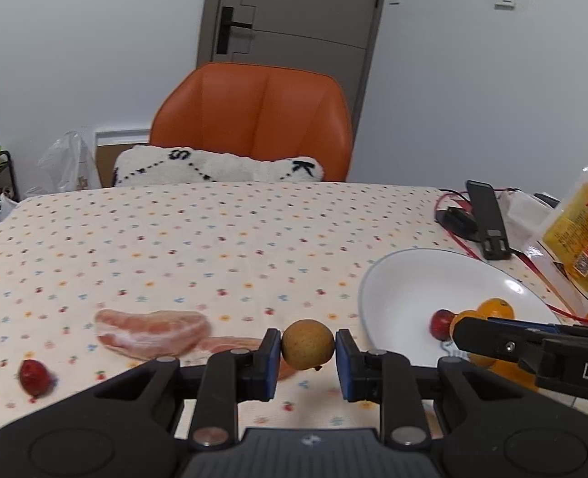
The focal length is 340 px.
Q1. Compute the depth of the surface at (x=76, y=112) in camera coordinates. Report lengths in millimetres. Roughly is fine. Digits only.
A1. 1298

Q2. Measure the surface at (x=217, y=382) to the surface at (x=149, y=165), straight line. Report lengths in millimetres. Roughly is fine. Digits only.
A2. 688

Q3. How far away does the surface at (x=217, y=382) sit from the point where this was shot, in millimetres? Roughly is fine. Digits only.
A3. 83

